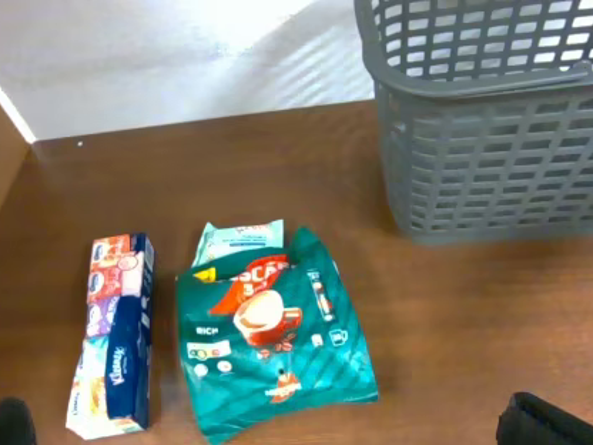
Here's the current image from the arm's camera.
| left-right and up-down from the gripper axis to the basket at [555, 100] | 9 inches to the right, then 1 inch up. |
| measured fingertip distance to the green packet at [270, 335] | 16 inches. |
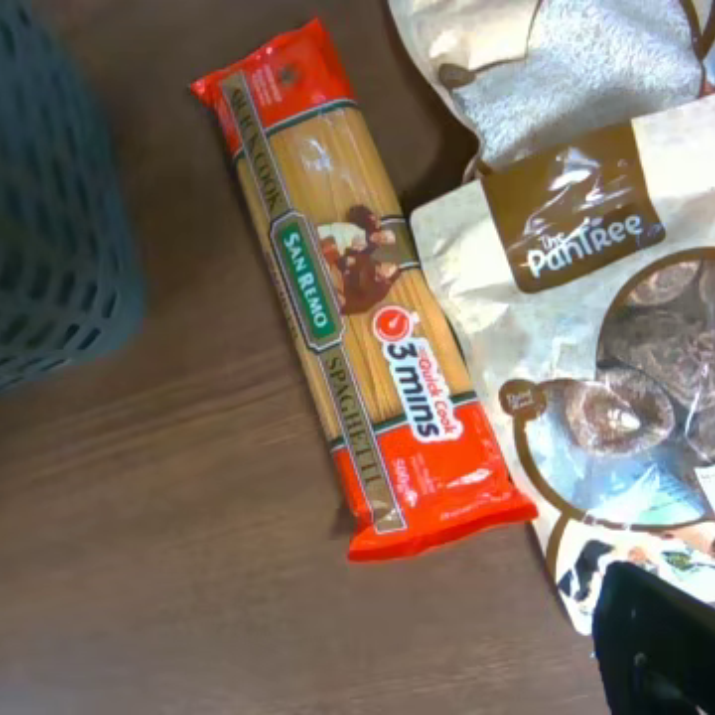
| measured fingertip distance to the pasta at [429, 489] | 10 inches. |
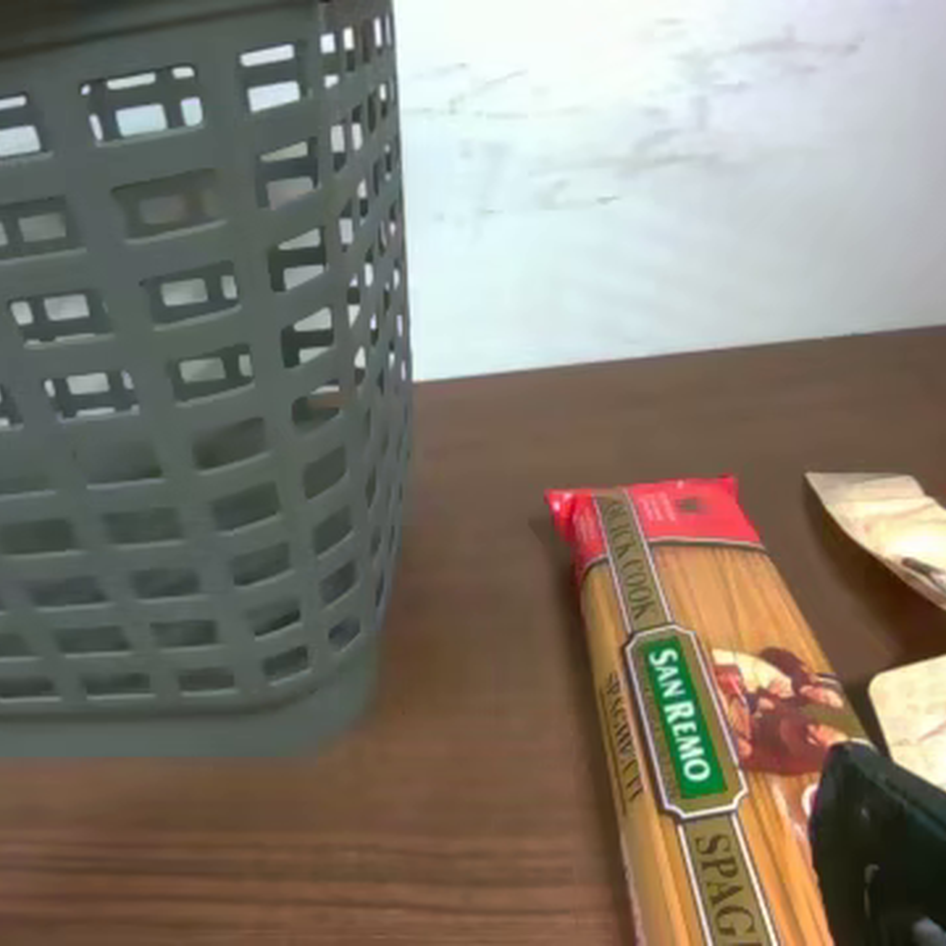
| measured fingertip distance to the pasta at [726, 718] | 8 inches. |
